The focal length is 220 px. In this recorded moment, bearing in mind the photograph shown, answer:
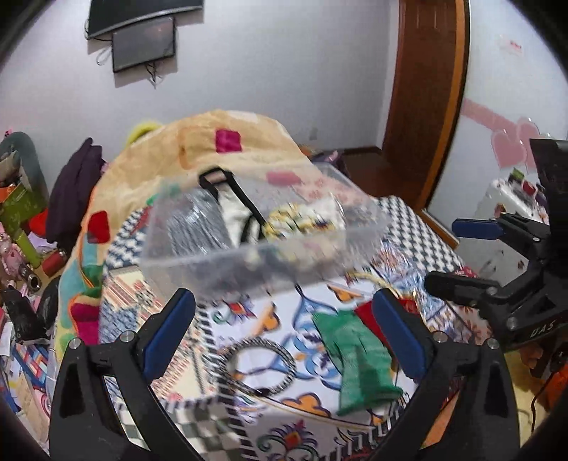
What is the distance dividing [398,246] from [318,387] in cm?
23.8

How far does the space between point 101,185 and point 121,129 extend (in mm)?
858

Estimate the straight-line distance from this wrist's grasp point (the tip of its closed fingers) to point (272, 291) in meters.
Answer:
0.11

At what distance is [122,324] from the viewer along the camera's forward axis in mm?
171

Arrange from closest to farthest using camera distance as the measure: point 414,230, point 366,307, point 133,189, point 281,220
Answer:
point 366,307
point 281,220
point 414,230
point 133,189

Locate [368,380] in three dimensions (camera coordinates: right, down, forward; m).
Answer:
(0.070, 0.127, 0.140)

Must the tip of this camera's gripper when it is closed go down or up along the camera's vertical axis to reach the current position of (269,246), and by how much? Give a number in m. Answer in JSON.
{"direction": "up", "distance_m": 0.020}

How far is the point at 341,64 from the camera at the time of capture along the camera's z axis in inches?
54.74

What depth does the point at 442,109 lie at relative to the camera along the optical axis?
126.4cm

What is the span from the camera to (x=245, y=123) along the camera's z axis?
0.68 meters

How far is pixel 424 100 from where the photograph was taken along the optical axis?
4.584 ft

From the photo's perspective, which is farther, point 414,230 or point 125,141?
point 125,141

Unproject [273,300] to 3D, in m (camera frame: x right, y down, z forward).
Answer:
(-0.012, 0.076, 0.223)

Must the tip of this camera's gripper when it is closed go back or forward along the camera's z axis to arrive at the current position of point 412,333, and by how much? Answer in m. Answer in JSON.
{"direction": "back", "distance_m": 0.063}

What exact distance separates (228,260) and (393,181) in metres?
1.93

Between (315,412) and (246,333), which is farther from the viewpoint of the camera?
(246,333)

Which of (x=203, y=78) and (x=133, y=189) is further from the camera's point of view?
(x=203, y=78)

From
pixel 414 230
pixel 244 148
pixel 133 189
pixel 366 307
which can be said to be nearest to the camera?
pixel 366 307

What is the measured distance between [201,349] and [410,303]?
21.0cm

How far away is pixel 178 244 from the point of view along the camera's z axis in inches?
7.83

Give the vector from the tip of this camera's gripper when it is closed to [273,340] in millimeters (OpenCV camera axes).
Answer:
(-10, 70, 56)

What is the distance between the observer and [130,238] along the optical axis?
28.2 centimetres

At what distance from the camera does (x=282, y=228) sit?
237 millimetres

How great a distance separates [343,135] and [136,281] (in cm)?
206.1

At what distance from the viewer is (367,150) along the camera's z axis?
2143mm

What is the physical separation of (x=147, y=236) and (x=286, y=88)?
1.60 metres

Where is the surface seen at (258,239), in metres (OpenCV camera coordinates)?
(-0.028, 0.012, 0.239)
